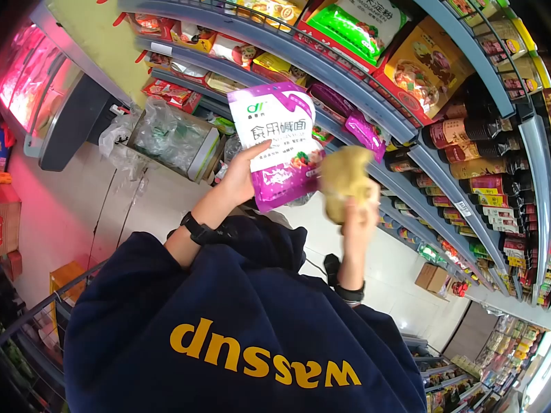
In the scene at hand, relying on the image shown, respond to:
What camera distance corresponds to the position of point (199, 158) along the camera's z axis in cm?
79.5

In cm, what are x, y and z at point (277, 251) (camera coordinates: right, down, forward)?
(0.4, 9.4, 43.9)

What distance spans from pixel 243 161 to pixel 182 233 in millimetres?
149

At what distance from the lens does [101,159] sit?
106.7 cm

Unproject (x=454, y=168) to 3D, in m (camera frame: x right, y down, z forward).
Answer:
(0.477, -0.107, 0.411)

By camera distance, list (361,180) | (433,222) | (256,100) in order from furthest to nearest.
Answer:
(433,222), (256,100), (361,180)

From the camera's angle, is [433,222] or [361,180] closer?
[361,180]

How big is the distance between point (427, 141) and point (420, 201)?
459mm

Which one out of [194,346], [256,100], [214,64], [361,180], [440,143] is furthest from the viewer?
[214,64]

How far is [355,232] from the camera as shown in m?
0.283

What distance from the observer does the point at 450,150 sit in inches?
14.63

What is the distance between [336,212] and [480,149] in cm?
39.3

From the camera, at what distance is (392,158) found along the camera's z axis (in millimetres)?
645

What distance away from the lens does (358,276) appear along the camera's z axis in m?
0.322

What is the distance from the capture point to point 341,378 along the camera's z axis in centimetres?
16.7

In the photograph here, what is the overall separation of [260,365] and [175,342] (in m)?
0.084

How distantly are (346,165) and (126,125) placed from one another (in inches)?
46.73

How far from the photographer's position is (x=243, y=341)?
0.183 metres

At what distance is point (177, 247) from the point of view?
0.311 m

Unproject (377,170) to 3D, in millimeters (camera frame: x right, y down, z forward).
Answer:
(363, -132, 690)

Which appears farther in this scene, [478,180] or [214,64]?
[214,64]

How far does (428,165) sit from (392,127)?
0.151 metres

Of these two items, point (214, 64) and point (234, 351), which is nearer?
point (234, 351)
